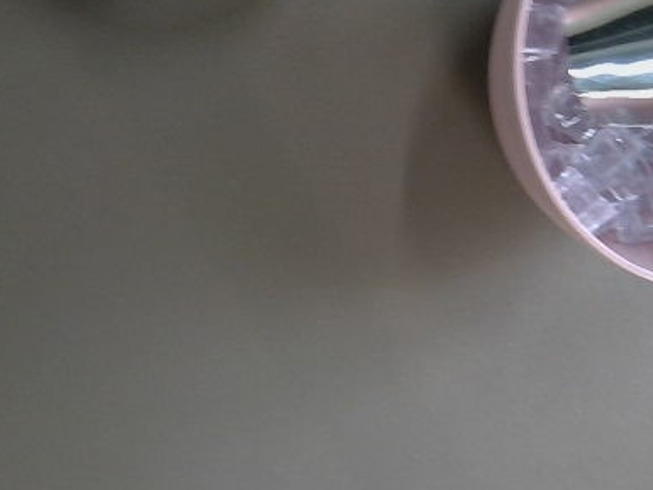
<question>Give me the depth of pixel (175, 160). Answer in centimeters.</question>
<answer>Estimated at 37.7 cm.</answer>
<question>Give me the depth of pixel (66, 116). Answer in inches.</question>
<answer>Pixel (66, 116) sits about 14.4 in away.</answer>
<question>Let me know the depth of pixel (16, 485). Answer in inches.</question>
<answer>It's roughly 14.8 in from the lens.</answer>
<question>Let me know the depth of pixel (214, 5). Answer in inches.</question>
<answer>14.7 in from the camera.</answer>
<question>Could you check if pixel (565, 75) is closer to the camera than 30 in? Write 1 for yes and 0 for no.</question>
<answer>1</answer>
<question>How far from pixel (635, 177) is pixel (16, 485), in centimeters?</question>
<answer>Around 32.4 cm.</answer>
